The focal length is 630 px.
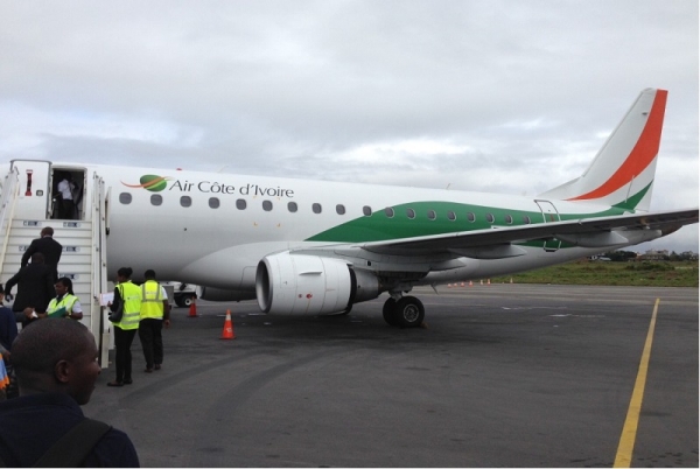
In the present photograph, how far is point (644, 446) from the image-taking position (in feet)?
19.1

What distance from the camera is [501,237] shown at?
526 inches

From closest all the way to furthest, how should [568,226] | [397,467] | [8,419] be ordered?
1. [8,419]
2. [397,467]
3. [568,226]

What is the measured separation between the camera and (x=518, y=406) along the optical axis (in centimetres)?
734

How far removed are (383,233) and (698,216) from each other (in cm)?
695

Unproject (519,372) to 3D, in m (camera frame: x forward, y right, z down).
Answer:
(9.62, 2.58, 2.10)

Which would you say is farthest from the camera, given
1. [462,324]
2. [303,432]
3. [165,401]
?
[462,324]

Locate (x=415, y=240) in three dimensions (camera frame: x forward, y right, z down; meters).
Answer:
(13.52, 1.41, 0.14)

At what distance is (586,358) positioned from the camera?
11.1 m

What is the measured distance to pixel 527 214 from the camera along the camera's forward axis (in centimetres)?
1803

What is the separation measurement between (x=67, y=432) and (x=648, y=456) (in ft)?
17.1

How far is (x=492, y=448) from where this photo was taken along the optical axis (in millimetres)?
5652

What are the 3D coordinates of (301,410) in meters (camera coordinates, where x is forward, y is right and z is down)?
(7.01, -0.54, 1.94)

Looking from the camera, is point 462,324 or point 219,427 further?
point 462,324

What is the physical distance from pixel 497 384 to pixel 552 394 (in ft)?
2.75

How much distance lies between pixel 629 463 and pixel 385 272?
374 inches

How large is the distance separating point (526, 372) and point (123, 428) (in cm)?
600

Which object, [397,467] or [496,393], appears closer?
[397,467]

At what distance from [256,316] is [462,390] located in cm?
1082

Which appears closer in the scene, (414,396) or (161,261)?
(414,396)

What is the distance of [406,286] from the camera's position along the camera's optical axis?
49.8 feet

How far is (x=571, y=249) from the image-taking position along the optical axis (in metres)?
18.6

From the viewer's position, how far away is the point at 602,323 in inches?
674
